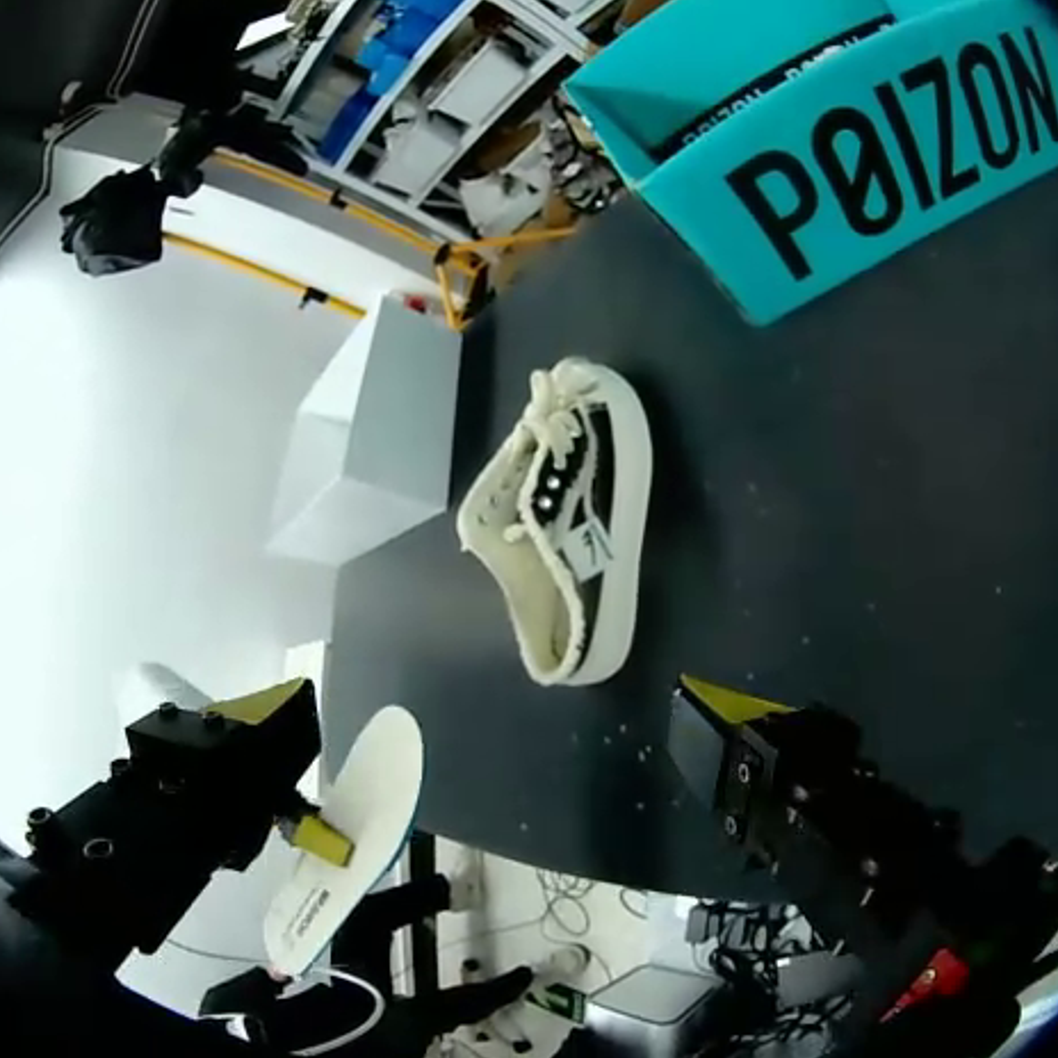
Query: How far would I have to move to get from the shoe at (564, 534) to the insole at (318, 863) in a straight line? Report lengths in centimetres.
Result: 29.7 cm
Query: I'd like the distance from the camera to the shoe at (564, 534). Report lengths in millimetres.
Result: 315 mm
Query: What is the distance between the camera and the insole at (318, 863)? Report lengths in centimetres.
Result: 26.3 cm
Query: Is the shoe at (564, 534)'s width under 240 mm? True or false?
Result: True
